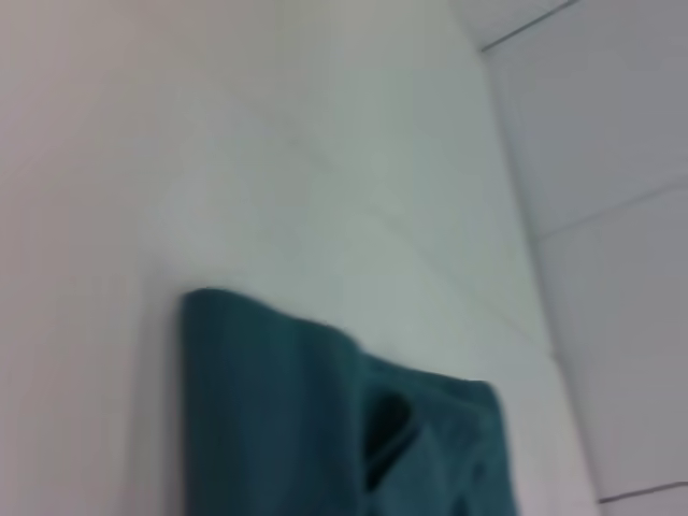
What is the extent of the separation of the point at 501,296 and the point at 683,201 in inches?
13.14

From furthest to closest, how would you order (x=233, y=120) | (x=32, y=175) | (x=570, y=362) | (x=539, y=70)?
(x=539, y=70), (x=570, y=362), (x=233, y=120), (x=32, y=175)

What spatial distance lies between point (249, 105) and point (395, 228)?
0.189m

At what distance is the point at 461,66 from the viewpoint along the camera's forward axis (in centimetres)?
100.6

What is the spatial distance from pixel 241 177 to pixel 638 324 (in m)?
0.699

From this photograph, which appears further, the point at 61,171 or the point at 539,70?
the point at 539,70

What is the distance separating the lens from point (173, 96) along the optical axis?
35.1 cm

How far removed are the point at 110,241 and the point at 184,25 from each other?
0.551ft

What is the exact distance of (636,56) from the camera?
101.3 centimetres

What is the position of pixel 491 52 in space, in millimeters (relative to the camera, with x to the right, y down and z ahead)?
(275, -376, 1176)

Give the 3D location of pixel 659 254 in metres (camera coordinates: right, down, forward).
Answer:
(0.441, -0.012, 0.905)

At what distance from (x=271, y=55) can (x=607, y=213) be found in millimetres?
670

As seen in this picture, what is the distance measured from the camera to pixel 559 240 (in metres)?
0.994

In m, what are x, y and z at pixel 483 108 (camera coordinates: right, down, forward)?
(0.232, -0.247, 1.047)

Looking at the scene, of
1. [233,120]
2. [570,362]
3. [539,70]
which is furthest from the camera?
[539,70]

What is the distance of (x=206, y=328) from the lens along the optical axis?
280 millimetres

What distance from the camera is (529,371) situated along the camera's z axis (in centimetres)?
76.9

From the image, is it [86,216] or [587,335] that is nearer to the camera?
[86,216]

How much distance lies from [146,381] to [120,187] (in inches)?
3.47

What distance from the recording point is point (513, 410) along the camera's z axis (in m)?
0.668

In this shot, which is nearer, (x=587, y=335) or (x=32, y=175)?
(x=32, y=175)

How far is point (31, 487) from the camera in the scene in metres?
0.212

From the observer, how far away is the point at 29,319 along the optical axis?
0.760ft
